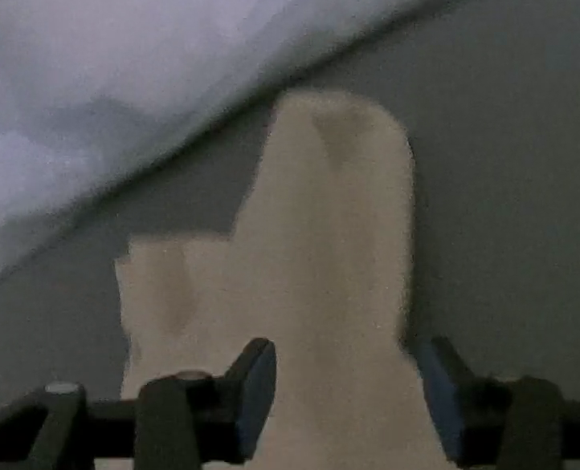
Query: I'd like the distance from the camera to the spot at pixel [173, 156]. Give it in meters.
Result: 0.466
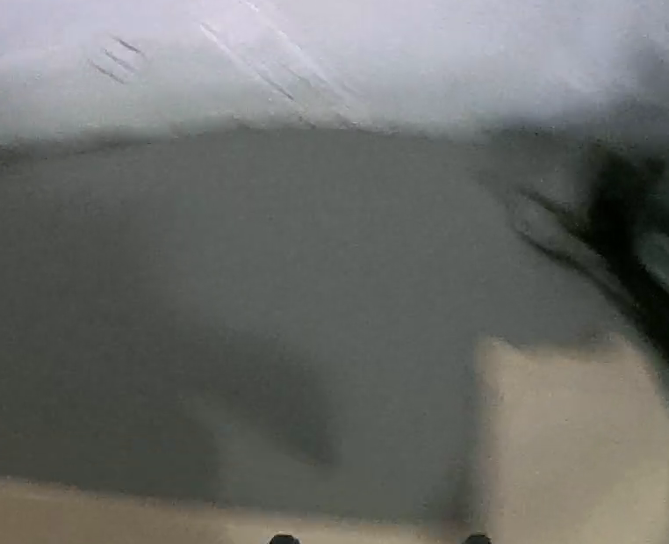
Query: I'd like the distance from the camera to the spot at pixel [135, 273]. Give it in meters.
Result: 0.326
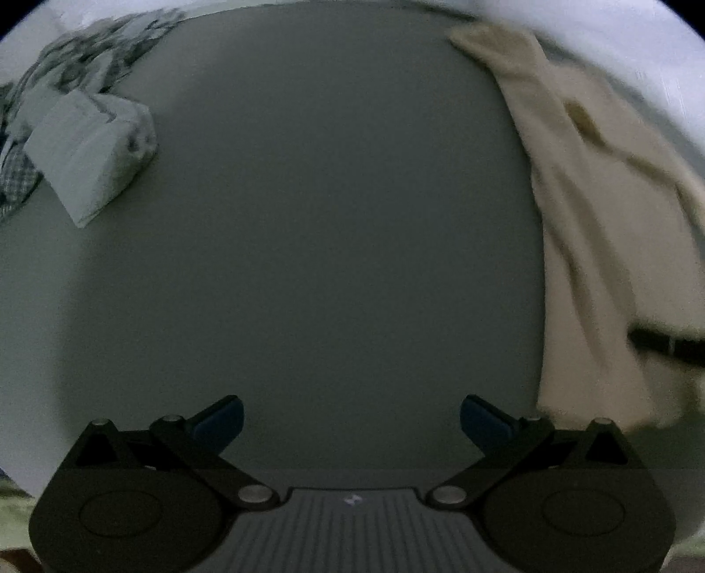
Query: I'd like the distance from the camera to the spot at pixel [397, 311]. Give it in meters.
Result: 0.192
